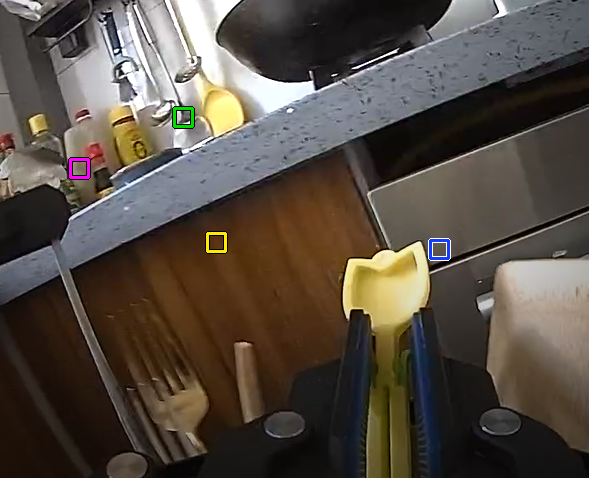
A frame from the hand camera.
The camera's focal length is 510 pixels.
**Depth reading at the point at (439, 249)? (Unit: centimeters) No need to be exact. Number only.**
38

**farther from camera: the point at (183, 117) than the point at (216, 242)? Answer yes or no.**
yes

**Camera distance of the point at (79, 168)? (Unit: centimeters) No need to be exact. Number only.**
93

